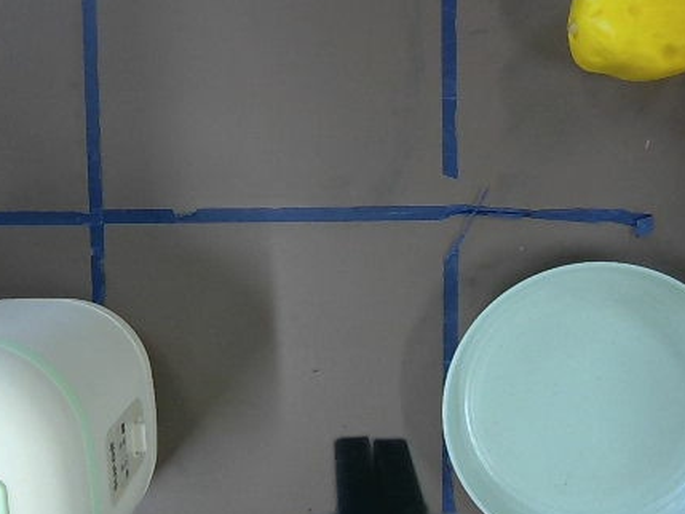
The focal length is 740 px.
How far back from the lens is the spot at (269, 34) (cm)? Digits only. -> 48.3
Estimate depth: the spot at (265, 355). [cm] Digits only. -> 51.2
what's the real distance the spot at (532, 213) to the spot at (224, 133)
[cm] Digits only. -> 21.1
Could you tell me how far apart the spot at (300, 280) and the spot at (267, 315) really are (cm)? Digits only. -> 3.4
